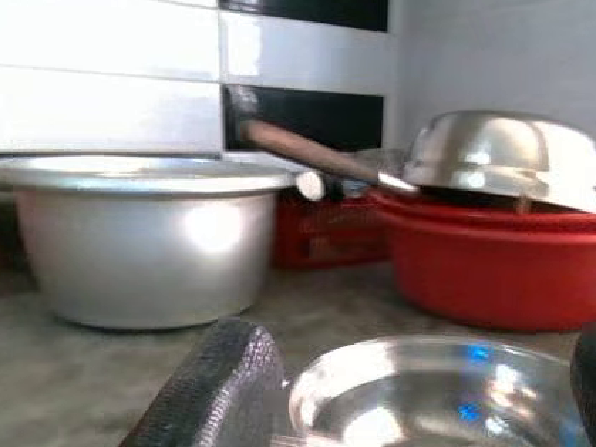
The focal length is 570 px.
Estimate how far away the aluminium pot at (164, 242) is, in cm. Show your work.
True span ≈ 18.6 cm
Edge pixels: (24, 242), (270, 242)
Apparent span = 270 − 24 = 246 px
Distance from the camera = focal length × true span / apparent span = 570 × 18.6 / 246 = 43.1 cm
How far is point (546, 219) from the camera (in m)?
0.427
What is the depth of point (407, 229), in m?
0.482
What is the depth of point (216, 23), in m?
0.765
